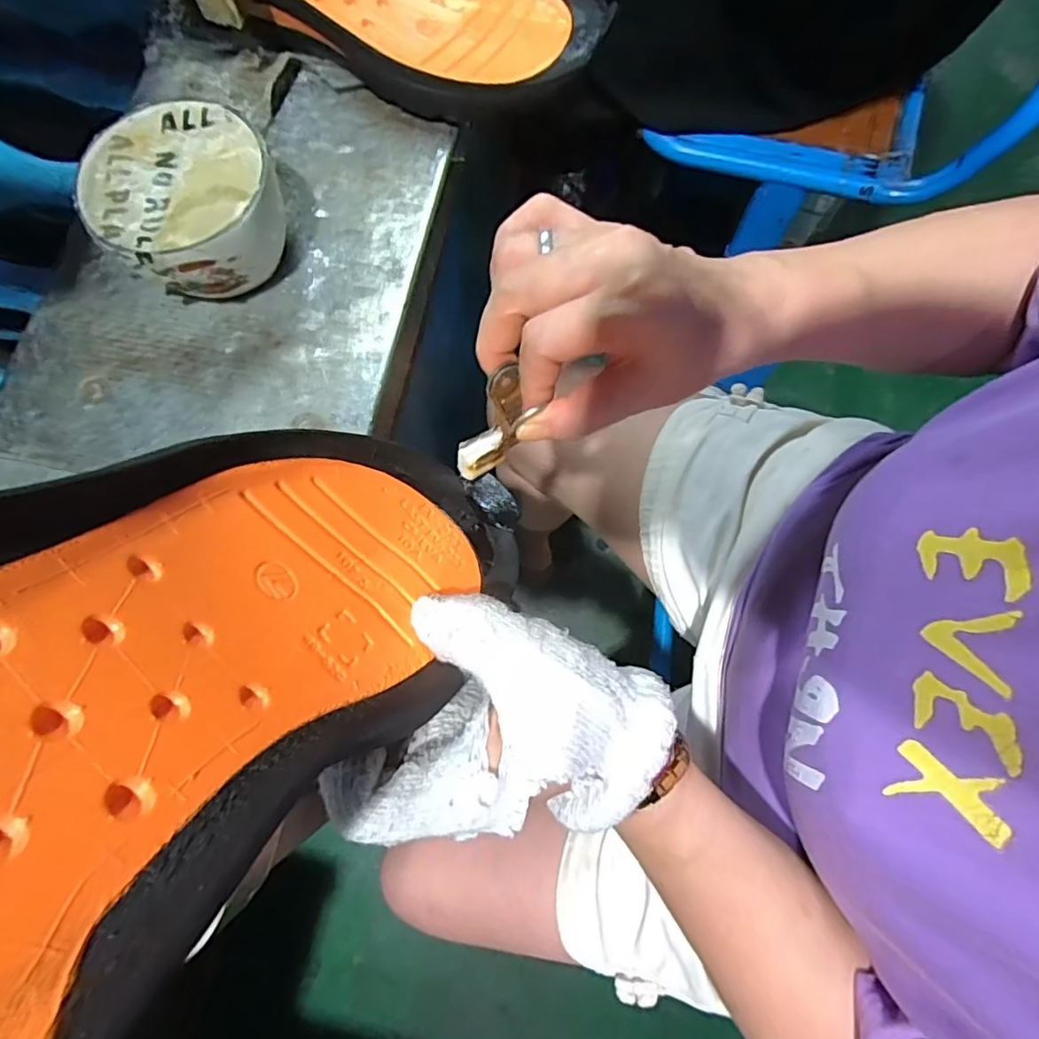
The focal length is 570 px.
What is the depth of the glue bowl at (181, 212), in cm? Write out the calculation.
Edge pixels: (76, 204), (284, 204)
Physical size ≈ 12.6 cm
Apparent size = 284 − 76 = 208 px
Distance from the camera = focal length × physical size / apparent size = 570 × 12.6 / 208 = 34.5 cm
